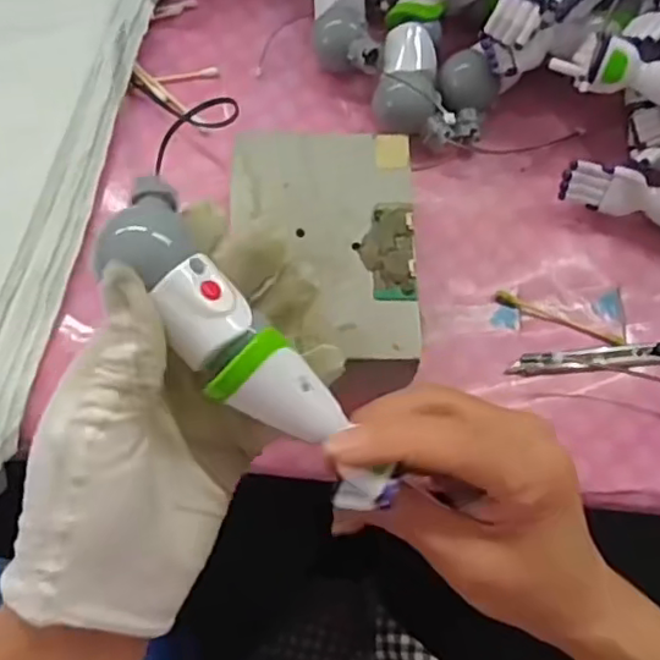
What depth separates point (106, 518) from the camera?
22.7cm

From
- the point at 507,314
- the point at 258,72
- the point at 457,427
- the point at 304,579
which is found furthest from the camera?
the point at 304,579

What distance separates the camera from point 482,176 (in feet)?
1.399

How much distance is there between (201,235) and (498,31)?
8.66 inches

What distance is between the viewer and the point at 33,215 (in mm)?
387

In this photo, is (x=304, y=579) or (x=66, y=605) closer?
(x=66, y=605)

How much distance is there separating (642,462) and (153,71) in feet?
1.182

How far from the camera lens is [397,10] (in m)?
0.420

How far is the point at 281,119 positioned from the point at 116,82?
101 millimetres

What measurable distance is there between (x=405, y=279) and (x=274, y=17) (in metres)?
0.225

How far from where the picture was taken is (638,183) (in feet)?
1.275

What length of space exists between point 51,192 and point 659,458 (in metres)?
0.357

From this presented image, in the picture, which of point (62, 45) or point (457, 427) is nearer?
point (457, 427)

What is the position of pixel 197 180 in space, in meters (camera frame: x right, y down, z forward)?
(-0.079, -0.090, 0.420)

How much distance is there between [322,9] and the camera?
43.2 cm

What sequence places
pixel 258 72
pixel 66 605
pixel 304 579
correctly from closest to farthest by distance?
pixel 66 605 → pixel 258 72 → pixel 304 579

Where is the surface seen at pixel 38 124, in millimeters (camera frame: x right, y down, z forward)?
(-169, -120, 404)

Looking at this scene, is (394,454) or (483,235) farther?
(483,235)

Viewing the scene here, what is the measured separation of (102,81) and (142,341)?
25.5 cm

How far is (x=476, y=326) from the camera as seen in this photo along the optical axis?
0.391 metres

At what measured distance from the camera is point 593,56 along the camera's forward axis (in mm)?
374

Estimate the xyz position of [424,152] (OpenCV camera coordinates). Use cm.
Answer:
(5.6, -10.5, 41.9)

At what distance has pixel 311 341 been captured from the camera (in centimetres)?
32.5
